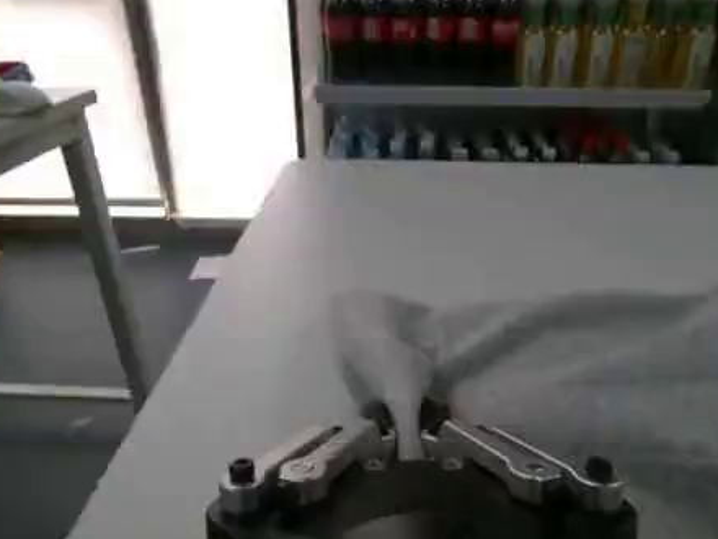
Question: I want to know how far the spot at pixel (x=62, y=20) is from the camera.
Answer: 1.871 metres

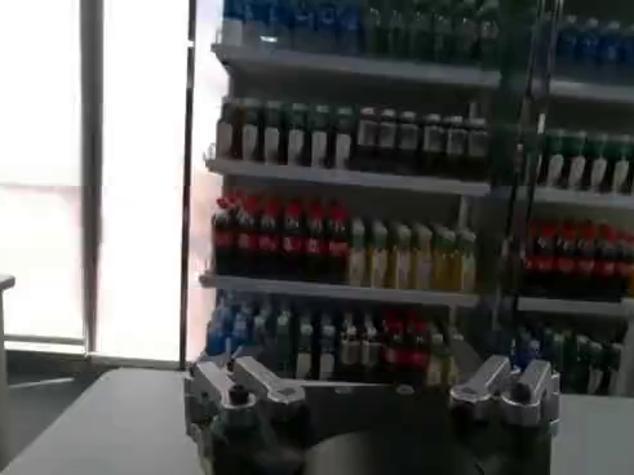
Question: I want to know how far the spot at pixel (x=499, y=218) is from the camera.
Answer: 1.268 metres

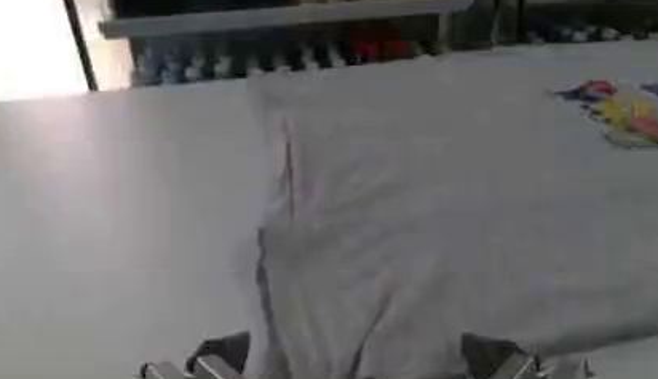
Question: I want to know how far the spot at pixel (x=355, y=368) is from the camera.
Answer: 0.217 metres

